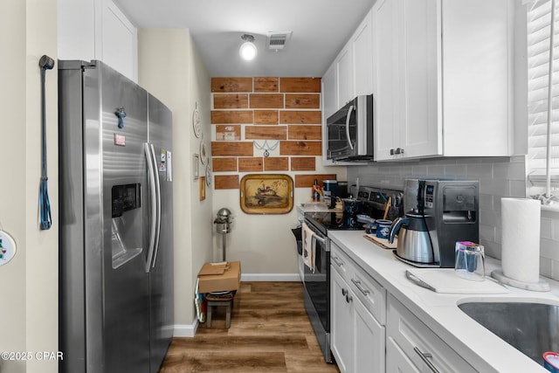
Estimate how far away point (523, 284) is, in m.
1.05
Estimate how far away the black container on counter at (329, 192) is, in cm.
338.1
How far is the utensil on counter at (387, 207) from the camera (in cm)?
226.6
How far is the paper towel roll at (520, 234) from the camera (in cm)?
106.2
